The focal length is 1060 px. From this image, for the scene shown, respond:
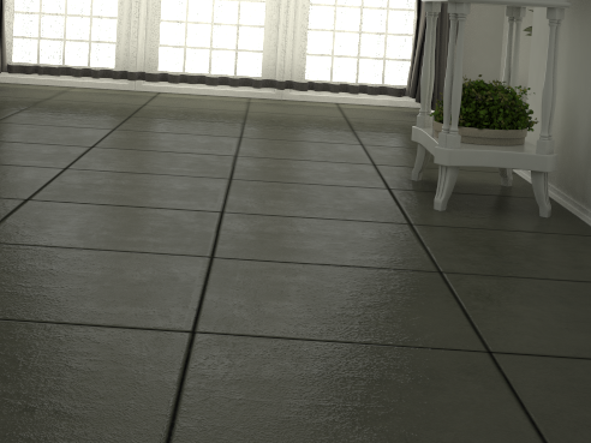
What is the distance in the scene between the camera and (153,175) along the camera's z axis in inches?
153

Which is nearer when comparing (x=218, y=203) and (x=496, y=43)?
(x=218, y=203)

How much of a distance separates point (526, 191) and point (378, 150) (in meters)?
1.01

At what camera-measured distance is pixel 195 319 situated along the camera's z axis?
2.24 meters

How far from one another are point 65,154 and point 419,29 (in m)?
2.99

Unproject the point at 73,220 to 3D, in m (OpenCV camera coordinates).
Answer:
(-0.64, 0.00, 3.07)

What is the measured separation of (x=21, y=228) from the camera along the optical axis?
292cm

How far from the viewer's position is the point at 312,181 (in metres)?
4.00

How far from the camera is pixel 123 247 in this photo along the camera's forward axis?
279 cm

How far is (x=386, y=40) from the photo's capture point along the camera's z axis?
22.3 ft

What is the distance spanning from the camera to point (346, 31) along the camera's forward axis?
680 centimetres

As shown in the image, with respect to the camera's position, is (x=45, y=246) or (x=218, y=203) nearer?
(x=45, y=246)

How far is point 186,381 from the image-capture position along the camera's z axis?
189cm

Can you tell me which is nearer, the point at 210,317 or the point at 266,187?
the point at 210,317

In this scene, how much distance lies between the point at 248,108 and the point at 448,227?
10.8 ft

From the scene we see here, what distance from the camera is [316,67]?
22.3 feet

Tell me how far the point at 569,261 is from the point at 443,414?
1.30m

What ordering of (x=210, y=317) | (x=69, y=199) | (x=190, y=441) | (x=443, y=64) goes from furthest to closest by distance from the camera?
1. (x=443, y=64)
2. (x=69, y=199)
3. (x=210, y=317)
4. (x=190, y=441)

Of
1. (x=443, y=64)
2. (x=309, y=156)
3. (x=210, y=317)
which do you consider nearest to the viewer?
(x=210, y=317)

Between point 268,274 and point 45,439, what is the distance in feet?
3.56

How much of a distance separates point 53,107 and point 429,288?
372 centimetres

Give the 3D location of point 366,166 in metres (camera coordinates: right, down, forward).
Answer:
(0.30, -0.23, 4.47)

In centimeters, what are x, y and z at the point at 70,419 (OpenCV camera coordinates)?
(-35, 31, 169)
